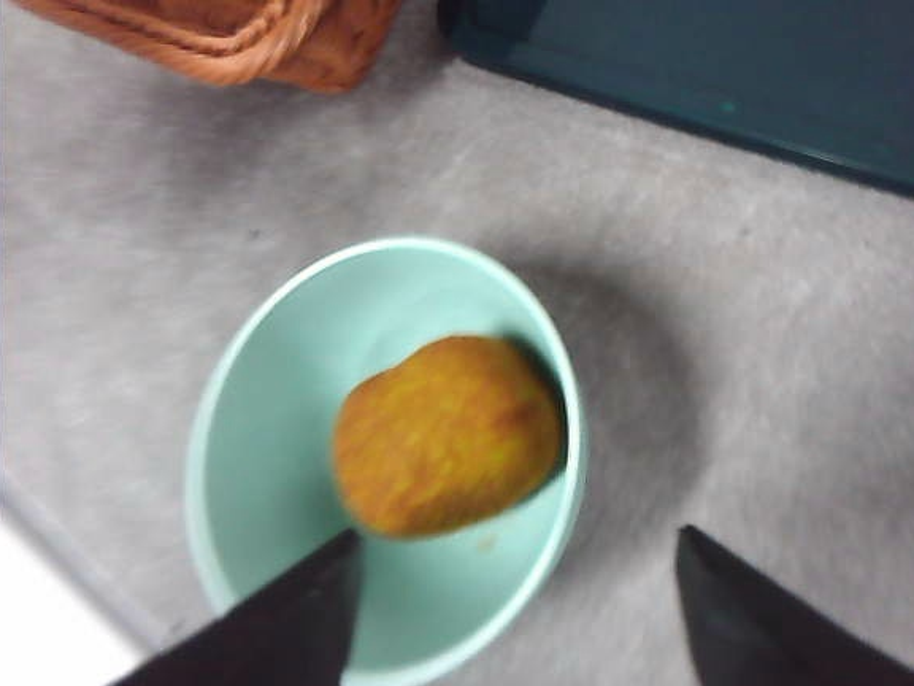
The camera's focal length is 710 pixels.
side-to-side offset of the bowl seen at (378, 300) from fingertips
Give it in centimetres. Answer in a sentence.
With respect to the gripper tips, the lateral displacement of the bowl is 4.4cm to the left.
sideways move needed to align with the round orange-brown fruit? Give it in centimetres. Answer in a sentence.
Compared with the fingertips, the round orange-brown fruit sits off to the side by 1.9cm to the left.
gripper pushed 18cm where it points... still short of the round orange-brown fruit? (yes/no)
No
Find the gripper displacement, left-right and up-down in the camera view, that aligns it with the basket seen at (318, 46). Give it in centimetres. Answer in a sentence.
To face the basket head-on, the hand should translate 7.2cm to the left and 9.0cm up.
